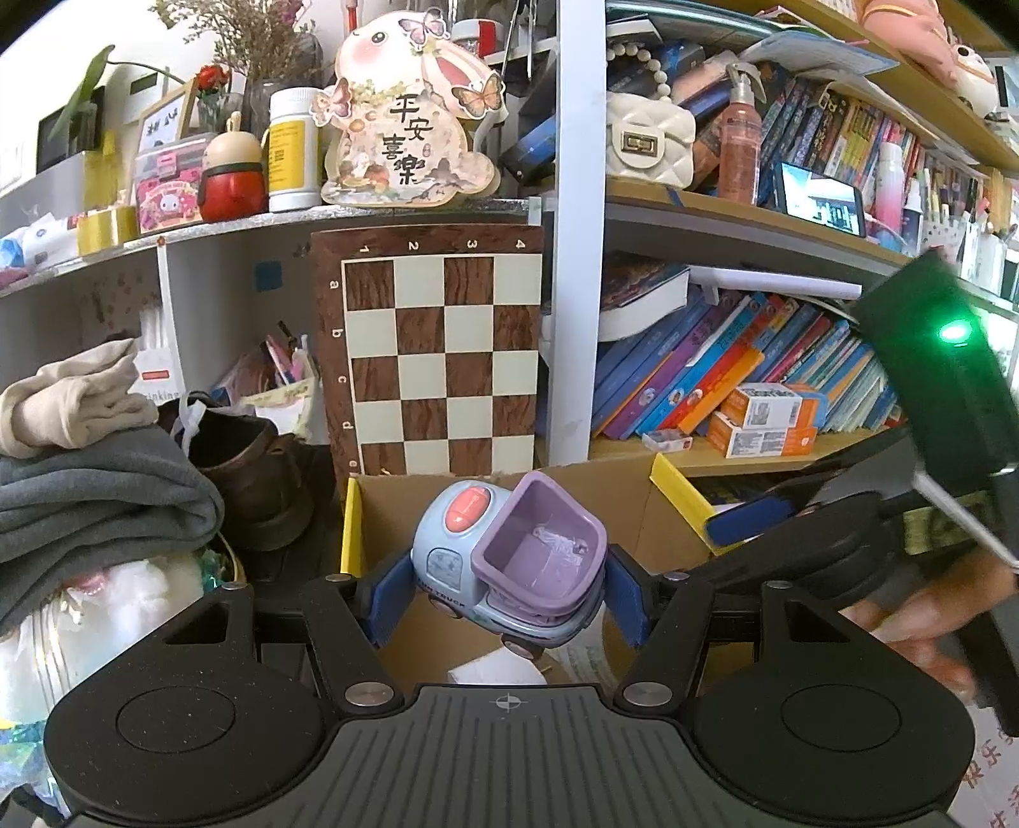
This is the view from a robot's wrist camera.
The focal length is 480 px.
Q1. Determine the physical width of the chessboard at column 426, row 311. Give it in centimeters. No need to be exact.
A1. About 14cm.

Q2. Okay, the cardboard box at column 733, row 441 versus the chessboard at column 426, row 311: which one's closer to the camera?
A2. The chessboard.

